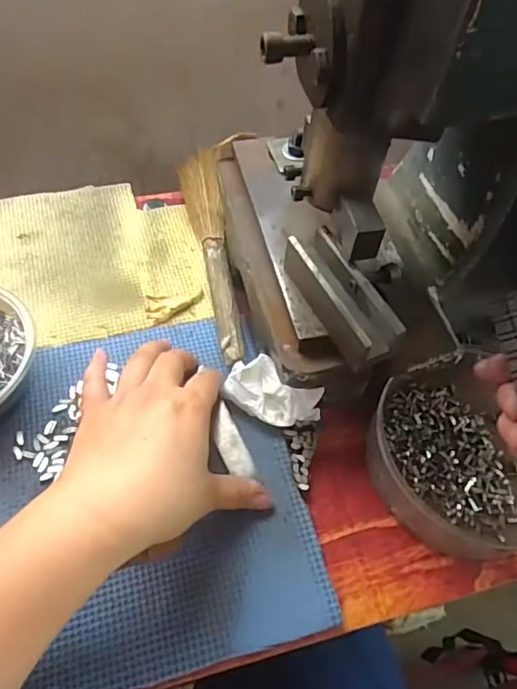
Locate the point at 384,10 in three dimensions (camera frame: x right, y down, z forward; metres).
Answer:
(0.051, -0.136, 0.214)

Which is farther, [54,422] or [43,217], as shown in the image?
[43,217]

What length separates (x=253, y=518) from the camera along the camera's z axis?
13.31 inches

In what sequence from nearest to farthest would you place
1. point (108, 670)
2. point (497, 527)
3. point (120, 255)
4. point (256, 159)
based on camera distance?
point (108, 670) → point (497, 527) → point (256, 159) → point (120, 255)

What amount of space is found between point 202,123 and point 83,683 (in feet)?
1.848

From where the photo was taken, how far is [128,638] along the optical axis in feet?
0.987

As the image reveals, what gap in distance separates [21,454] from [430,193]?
339mm

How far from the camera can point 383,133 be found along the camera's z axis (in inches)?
10.52

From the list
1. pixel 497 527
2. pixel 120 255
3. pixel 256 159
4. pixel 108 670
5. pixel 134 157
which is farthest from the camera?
pixel 134 157

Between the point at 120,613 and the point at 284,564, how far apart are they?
3.96 inches

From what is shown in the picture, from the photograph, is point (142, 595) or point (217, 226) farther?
point (217, 226)

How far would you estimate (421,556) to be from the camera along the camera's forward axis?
1.123 feet

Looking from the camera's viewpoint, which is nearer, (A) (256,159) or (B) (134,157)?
(A) (256,159)

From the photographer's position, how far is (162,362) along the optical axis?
33.8 cm

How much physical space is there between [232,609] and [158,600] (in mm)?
44

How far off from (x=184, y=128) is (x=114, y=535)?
51.6 centimetres

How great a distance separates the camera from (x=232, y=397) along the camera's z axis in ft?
1.215

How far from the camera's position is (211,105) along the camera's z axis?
61.8 cm

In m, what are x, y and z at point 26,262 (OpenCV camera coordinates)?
(-0.196, -0.069, 0.445)

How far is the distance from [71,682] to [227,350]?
0.220 meters

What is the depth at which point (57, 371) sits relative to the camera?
0.386 metres

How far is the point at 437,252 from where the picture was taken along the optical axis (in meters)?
0.380

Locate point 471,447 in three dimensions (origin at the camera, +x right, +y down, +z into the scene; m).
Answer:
(0.155, 0.075, 0.382)
